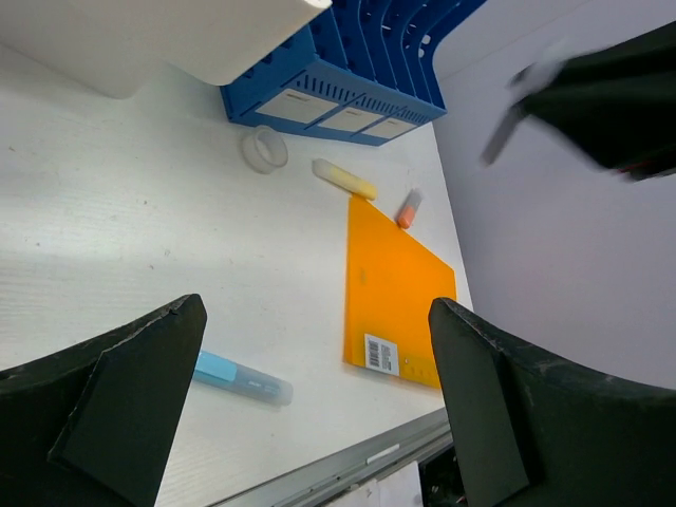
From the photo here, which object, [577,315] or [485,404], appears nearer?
[485,404]

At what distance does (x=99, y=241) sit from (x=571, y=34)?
938mm

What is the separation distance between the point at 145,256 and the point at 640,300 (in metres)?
0.798

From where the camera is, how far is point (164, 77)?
15.40 inches

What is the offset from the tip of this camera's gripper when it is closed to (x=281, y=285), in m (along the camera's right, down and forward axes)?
(-0.046, 0.013, 0.292)

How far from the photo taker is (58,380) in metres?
0.073

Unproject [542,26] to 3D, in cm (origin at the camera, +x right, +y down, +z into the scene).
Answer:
(44.2, -48.0, 85.3)

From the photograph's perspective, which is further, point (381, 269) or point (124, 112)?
point (381, 269)

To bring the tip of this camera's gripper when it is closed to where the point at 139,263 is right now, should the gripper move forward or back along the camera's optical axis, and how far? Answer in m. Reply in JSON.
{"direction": "forward", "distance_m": 0.180}

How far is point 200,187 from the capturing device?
1.285 ft

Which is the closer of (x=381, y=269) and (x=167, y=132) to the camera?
(x=167, y=132)

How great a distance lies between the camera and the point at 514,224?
860 millimetres

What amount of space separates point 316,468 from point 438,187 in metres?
0.607

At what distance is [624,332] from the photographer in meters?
0.731

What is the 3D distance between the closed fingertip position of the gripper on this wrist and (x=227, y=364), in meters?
0.228

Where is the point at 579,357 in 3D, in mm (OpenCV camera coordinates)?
(469, 188, 773)

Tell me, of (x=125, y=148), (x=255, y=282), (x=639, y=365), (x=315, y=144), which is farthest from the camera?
(x=639, y=365)

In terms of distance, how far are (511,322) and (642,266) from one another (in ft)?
0.812

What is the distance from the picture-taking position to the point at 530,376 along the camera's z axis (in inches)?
3.01

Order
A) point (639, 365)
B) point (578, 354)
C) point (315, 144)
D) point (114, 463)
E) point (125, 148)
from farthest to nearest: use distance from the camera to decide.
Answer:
point (578, 354), point (639, 365), point (315, 144), point (125, 148), point (114, 463)

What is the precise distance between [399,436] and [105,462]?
508mm

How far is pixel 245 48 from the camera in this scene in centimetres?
20.6

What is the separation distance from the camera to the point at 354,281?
538mm

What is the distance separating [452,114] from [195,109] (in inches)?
28.45

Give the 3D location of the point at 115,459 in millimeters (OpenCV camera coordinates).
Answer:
(-48, 45, 91)

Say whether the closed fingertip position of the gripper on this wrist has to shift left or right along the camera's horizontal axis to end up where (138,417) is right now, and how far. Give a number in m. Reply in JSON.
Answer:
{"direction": "left", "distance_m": 0.042}

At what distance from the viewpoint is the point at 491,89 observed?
0.914 metres
